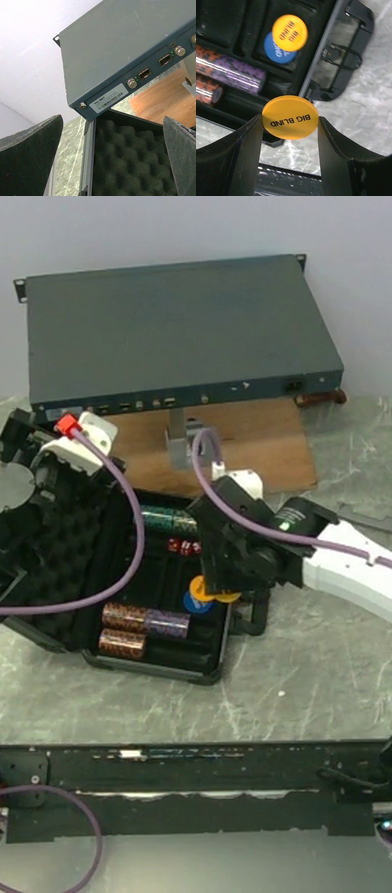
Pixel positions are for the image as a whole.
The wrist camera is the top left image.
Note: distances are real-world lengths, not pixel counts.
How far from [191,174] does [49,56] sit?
1.725 feet

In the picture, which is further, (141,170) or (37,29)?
(37,29)

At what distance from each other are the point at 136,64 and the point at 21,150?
151mm

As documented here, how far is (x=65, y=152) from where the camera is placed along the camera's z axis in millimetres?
638

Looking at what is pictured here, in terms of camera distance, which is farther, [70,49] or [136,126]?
[136,126]

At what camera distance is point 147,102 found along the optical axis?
54.4 centimetres

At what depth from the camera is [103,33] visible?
0.29m

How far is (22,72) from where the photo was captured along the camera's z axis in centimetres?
57.9

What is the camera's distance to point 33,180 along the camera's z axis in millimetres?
107

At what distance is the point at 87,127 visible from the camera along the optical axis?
328mm

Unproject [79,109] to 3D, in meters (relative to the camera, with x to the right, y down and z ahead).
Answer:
(-0.022, 0.015, 0.225)

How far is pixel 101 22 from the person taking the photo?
323 millimetres

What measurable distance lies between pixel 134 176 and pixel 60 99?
0.44 metres

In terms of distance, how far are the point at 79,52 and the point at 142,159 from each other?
22.5cm

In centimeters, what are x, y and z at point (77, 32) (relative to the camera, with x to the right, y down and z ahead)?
(-4.1, -13.2, 36.4)

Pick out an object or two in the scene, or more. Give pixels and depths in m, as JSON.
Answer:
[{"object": "barcode label", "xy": [110, 99], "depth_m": 0.227}]

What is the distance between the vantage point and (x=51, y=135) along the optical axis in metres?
0.13

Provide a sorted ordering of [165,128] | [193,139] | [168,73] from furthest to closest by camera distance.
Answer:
[168,73] → [165,128] → [193,139]
